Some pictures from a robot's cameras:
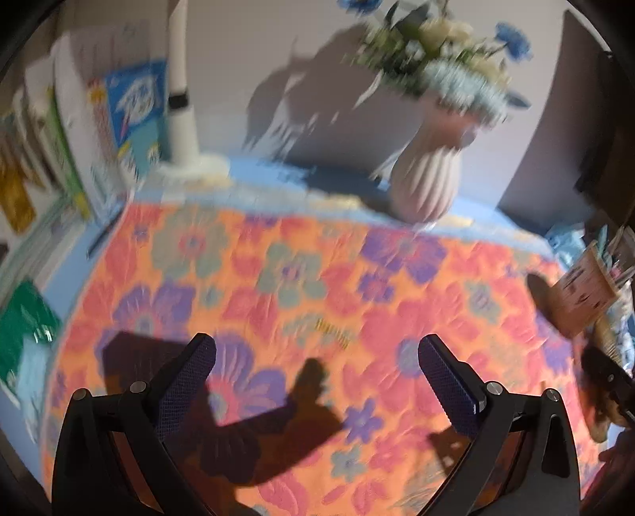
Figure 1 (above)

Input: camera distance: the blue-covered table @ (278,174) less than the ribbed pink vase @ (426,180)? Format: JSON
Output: {"answer": false}
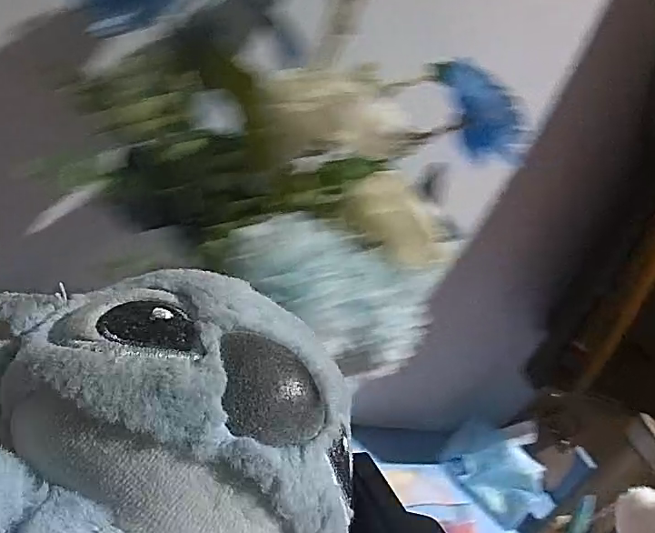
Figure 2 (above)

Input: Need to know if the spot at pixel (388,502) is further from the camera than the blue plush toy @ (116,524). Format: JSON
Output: {"answer": true}
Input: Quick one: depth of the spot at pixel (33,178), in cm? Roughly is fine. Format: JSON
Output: {"answer_cm": 28}
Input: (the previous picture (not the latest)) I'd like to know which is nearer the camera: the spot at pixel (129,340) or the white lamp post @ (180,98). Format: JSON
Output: {"answer": "spot at pixel (129,340)"}
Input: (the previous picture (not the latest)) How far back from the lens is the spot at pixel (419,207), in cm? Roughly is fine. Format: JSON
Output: {"answer_cm": 27}
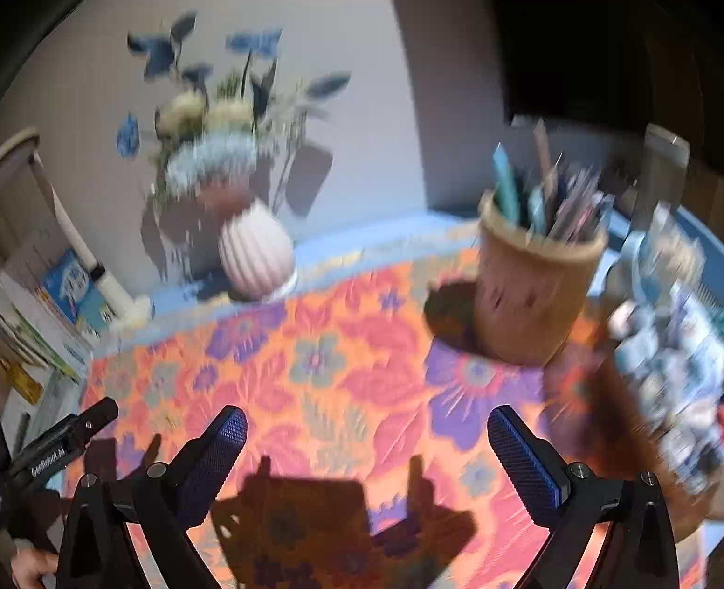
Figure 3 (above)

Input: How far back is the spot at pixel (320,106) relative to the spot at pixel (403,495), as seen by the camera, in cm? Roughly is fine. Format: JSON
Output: {"answer_cm": 17}
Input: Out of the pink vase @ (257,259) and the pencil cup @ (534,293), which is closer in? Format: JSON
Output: {"answer": "pencil cup"}
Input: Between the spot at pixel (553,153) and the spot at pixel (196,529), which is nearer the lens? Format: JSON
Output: {"answer": "spot at pixel (196,529)"}
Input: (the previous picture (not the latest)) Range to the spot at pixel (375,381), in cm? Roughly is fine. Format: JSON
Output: {"answer_cm": 55}
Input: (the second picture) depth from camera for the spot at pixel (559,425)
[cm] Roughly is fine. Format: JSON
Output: {"answer_cm": 76}
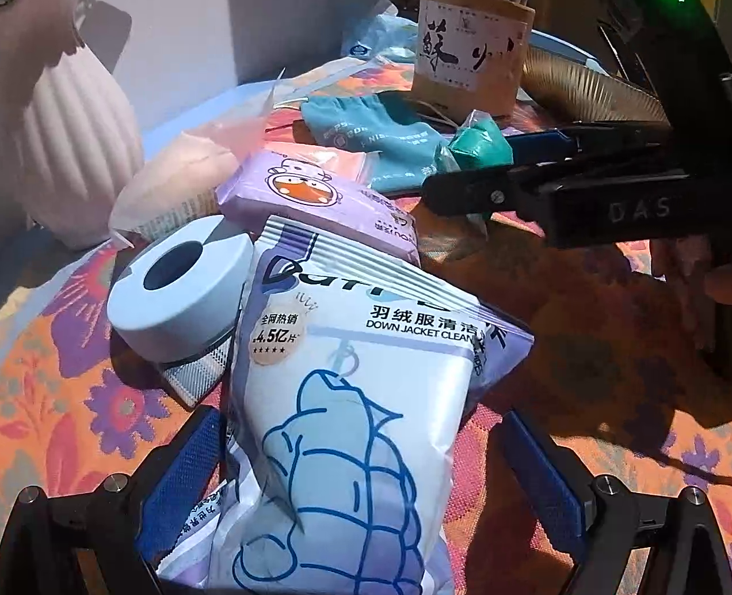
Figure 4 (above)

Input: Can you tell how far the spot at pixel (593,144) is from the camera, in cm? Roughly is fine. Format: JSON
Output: {"answer_cm": 15}
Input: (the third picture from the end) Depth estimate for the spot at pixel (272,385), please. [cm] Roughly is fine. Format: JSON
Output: {"answer_cm": 9}
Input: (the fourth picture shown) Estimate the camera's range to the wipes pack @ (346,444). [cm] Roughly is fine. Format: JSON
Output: {"answer_cm": 7}
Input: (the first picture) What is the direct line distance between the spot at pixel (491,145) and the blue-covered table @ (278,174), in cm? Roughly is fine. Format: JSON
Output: {"answer_cm": 39}
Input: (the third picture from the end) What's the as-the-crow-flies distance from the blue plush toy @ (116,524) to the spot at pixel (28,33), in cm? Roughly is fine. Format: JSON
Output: {"answer_cm": 25}
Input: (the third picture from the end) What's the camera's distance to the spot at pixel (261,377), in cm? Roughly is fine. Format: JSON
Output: {"answer_cm": 9}
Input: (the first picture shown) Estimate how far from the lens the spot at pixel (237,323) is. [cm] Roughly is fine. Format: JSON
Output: {"answer_cm": 19}
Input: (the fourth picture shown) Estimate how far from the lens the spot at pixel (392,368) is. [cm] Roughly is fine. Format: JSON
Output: {"answer_cm": 8}
